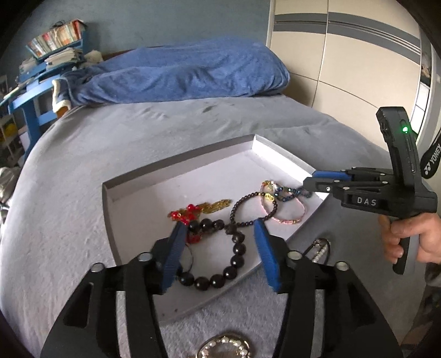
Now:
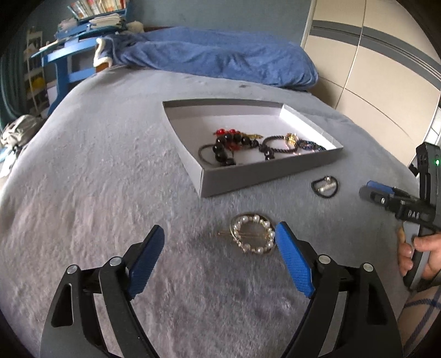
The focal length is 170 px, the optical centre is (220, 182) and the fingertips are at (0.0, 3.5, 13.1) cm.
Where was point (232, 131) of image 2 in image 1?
[189, 212]
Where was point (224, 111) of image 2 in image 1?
[179, 169]
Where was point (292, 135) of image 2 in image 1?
[269, 184]
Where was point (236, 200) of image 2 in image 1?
[201, 322]
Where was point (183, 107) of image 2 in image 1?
[130, 180]
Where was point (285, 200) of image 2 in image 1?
[260, 303]
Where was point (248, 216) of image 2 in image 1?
[216, 339]
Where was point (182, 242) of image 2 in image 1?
out of view
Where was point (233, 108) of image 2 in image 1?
[192, 162]
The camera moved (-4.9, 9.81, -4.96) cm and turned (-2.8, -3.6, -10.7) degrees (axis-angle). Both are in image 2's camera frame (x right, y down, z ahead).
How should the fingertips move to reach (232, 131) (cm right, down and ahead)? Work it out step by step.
In image 1: (189, 212)
Lens distortion: small
Without the rotation = (189, 212) rotated by (2.8, 3.6, 10.7) degrees = (196, 198)
Parallax in y = 198 - 131 = 67 px
Pixels from centre = 198 - 182 = 16 px
Depth = (focal length · move down - pixels from centre · move ahead) / parallax = (170 · 9.81 - 16 · (-4.96)) / 67 = (1667.7 - (-79.36)) / 67 = 1747.06 / 67 = 26.1 cm
Right of the camera ≈ 1.9 cm
Down from the camera ≈ -8.0 cm
Offset = (right, down, depth) - fingertips = (1.9, -8.0, 26.1) - (0.0, 3.5, 13.1) = (1.9, -11.5, 13.0) cm
If I closed now, would that point be between the fingertips? no
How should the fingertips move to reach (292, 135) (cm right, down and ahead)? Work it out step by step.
In image 1: (269, 184)
Lens distortion: too large to triangulate
Depth by eye ≈ 30.5 cm
Right of the camera ≈ 14.2 cm
Down from the camera ≈ -9.1 cm
Offset = (right, down, depth) - fingertips = (14.2, -9.1, 30.5) - (0.0, 3.5, 13.1) = (14.2, -12.6, 17.4) cm
If I closed now, would that point be between the fingertips? no
